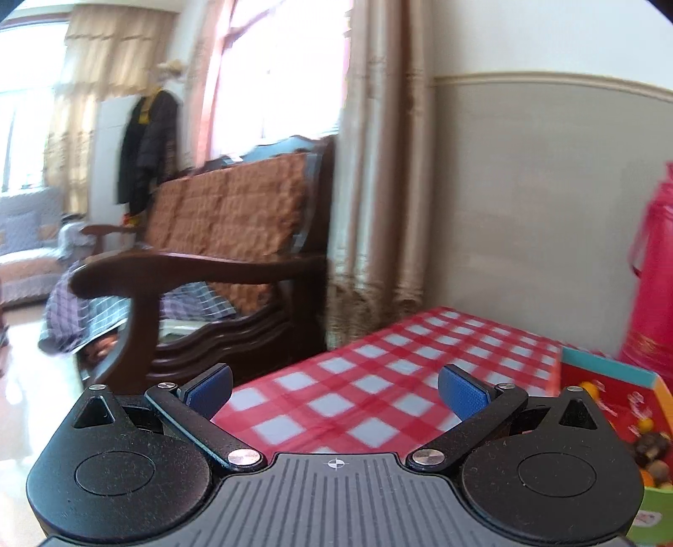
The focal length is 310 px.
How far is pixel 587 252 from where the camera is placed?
17.40 inches

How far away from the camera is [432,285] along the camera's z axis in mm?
689

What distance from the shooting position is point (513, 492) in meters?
0.04

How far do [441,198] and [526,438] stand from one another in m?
0.66

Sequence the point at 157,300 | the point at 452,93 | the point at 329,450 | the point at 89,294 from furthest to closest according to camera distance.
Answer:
1. the point at 452,93
2. the point at 157,300
3. the point at 89,294
4. the point at 329,450

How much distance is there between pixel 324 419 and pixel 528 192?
554 millimetres

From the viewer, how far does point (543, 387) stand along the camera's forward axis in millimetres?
322

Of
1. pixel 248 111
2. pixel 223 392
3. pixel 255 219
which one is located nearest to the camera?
pixel 223 392

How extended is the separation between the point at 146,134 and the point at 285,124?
1119 millimetres

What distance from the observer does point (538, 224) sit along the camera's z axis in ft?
1.67

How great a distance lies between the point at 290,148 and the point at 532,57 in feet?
2.30

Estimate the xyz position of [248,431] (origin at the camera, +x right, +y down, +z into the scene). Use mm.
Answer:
(-72, 117, 237)

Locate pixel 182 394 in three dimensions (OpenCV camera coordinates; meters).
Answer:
(-0.051, 0.034, 0.092)

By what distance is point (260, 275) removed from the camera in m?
0.61

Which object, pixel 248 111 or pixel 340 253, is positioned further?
pixel 248 111

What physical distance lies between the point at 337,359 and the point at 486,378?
18.9cm

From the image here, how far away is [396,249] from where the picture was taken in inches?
25.55

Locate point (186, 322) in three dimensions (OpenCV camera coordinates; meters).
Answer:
(-0.351, 0.072, 0.683)

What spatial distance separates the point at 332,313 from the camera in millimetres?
702

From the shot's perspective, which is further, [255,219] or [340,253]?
[255,219]

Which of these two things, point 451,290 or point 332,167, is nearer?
point 451,290

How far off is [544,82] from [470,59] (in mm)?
188

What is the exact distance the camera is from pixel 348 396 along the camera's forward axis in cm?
30.4
